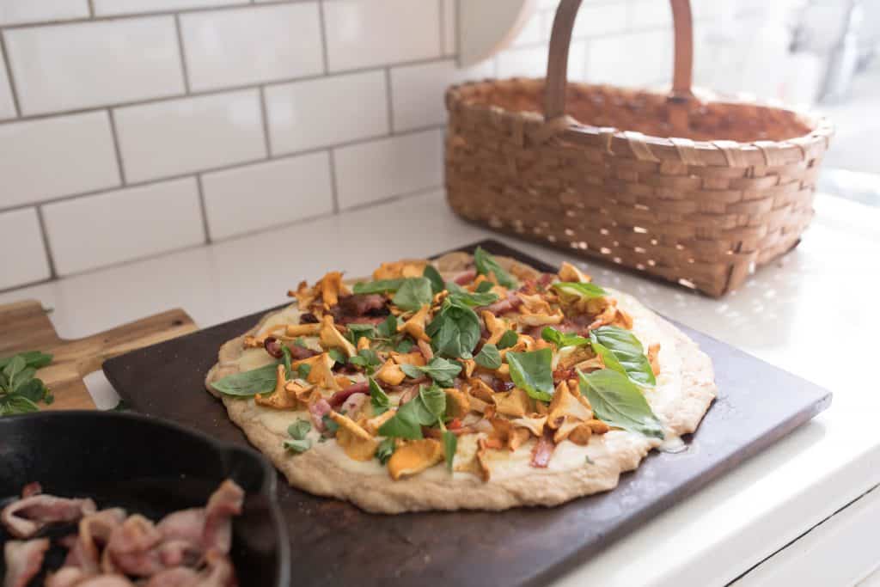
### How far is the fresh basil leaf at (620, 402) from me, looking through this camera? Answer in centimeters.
About 73.8 cm.

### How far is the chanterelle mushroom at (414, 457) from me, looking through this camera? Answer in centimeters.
About 69.7 cm.

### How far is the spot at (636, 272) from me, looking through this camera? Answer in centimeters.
About 98.9 cm.

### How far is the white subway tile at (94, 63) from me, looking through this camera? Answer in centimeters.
About 96.7 cm.

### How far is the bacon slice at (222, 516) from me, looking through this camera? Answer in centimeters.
About 61.9 cm.

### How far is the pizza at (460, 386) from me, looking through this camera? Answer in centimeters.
About 77.3 cm.

